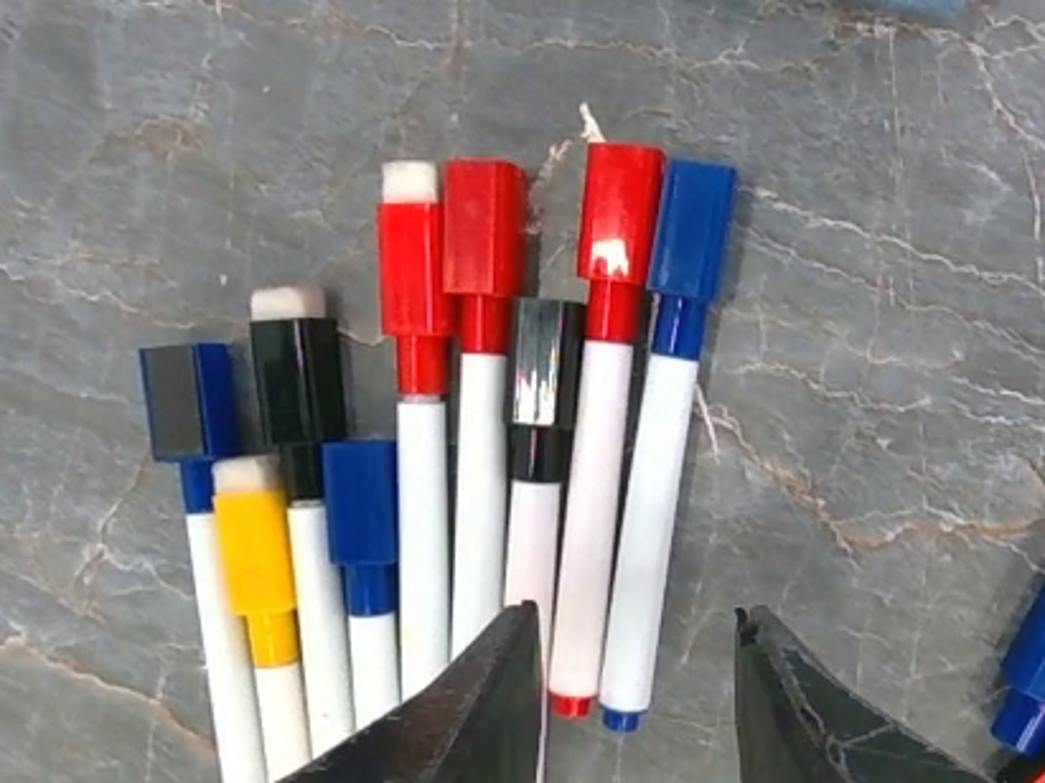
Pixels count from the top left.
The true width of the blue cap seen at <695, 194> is 0.5 inches.
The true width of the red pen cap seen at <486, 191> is 0.5 inches.
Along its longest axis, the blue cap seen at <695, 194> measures 1.3 inches.
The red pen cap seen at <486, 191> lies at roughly 6.8 inches from the camera.
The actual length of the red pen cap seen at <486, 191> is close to 1.3 inches.
